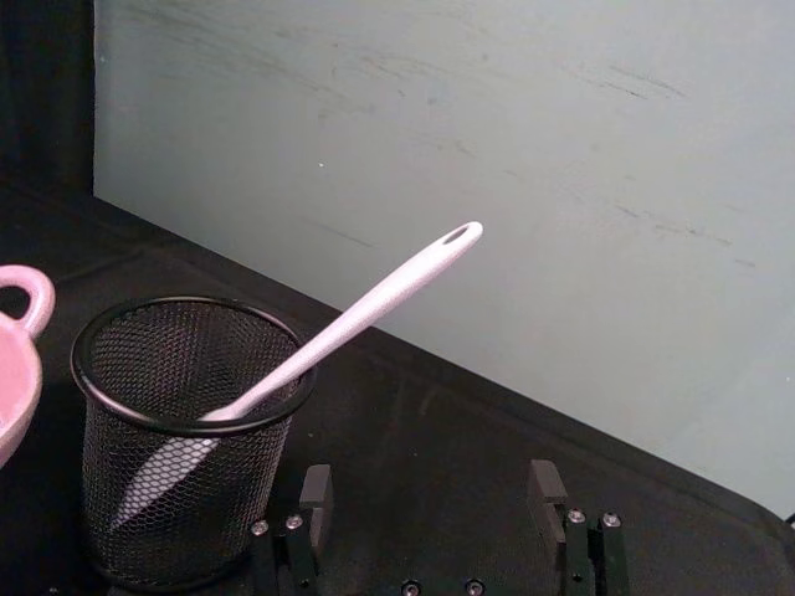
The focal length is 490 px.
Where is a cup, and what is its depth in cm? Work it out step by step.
Position in the image: (188, 498)
Edges: (83, 450), (286, 435)
Apparent size = √((286 − 83)² + (450 − 435)²) = 204 px
Physical size ≈ 7.7 cm
Distance from the camera = focal length × physical size ÷ apparent size = 490 × 7.7 ÷ 204 = 18.5 cm
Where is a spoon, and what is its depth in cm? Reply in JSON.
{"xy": [374, 307], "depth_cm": 19.0}
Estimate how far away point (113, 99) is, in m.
0.79
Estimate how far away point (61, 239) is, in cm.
40.8
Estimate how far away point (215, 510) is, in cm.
18.7
